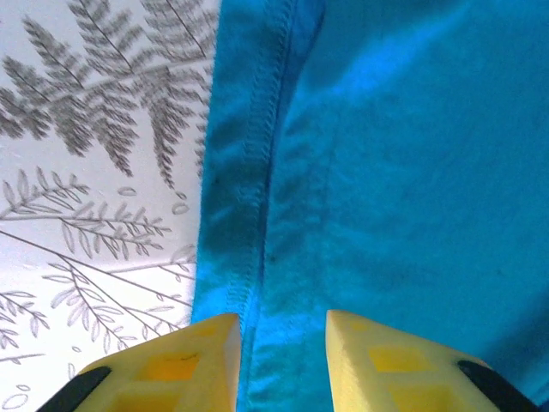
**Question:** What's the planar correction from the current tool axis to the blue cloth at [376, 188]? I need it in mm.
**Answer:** right 33 mm / up 26 mm

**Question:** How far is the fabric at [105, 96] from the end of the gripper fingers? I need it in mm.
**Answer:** roughly 84 mm

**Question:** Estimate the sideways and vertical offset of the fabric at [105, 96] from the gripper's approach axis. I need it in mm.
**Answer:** left 52 mm / up 58 mm

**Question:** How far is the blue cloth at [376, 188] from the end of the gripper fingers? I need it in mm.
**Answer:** roughly 57 mm

